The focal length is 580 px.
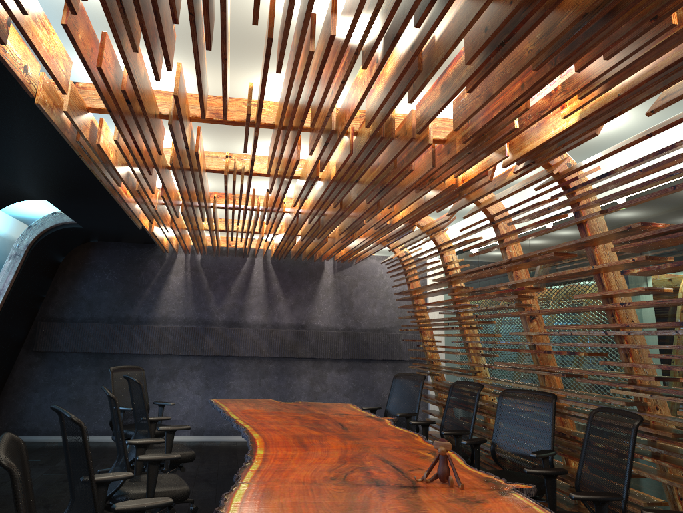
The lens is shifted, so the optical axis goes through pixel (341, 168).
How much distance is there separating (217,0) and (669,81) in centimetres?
256

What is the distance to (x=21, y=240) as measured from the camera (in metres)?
8.04

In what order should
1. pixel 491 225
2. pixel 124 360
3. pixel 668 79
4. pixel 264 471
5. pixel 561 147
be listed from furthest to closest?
pixel 124 360
pixel 491 225
pixel 561 147
pixel 264 471
pixel 668 79

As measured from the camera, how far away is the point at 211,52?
4.20m

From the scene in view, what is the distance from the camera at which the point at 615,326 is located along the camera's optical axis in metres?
4.04

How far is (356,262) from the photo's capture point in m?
10.2

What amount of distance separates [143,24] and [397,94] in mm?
1411

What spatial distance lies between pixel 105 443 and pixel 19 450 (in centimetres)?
765

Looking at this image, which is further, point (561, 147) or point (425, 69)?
point (561, 147)

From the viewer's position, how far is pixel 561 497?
5.47 metres

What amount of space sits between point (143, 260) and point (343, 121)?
7154 millimetres

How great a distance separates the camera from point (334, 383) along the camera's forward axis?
9.87 meters

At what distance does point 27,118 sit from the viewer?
4107 mm

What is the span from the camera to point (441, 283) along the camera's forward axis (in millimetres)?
7112

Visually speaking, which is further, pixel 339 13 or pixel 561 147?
pixel 561 147

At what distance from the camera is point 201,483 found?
21.7ft

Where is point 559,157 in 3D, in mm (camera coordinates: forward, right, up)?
(4591, 1715, 89)

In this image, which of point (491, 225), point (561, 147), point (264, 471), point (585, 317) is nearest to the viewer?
point (264, 471)

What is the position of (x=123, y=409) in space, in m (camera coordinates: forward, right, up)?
(6.49, -2.42, -2.67)

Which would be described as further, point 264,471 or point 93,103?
point 93,103

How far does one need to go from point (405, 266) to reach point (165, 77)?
16.2ft

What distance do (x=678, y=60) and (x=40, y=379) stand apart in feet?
31.7

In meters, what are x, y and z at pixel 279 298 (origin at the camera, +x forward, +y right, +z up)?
(10.08, -1.08, -2.23)
